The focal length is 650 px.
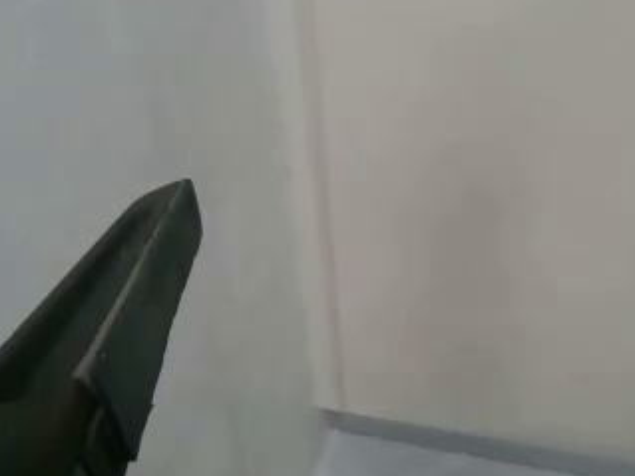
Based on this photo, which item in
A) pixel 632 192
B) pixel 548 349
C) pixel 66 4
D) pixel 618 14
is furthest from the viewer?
pixel 548 349

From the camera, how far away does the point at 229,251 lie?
1.987 ft

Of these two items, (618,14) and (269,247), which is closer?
(618,14)

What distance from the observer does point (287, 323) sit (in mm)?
764

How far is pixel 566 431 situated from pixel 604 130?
423mm

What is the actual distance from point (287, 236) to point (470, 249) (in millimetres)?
202

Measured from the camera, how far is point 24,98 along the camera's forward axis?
14.42 inches

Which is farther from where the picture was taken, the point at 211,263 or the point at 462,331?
the point at 462,331

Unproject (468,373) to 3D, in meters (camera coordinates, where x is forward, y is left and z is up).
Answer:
(0.799, -0.190, -0.171)

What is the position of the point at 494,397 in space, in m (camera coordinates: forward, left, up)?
(0.810, -0.226, -0.205)

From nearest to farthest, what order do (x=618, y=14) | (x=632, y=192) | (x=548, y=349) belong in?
1. (x=618, y=14)
2. (x=632, y=192)
3. (x=548, y=349)

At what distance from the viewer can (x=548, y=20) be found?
54.5 cm

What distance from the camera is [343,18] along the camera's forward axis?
1.982 ft

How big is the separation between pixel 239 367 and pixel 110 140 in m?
0.303

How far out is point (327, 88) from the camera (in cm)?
64.7

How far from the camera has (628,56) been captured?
1.769 feet

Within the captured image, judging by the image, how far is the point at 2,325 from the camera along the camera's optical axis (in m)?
0.370

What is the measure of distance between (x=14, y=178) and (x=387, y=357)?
1.808 ft

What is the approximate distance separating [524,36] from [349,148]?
210 mm

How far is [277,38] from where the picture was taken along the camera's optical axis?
633 millimetres

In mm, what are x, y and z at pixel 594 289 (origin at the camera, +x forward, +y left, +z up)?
(681, -303, -58)

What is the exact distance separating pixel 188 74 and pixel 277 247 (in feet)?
0.815

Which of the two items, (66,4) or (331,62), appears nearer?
(66,4)
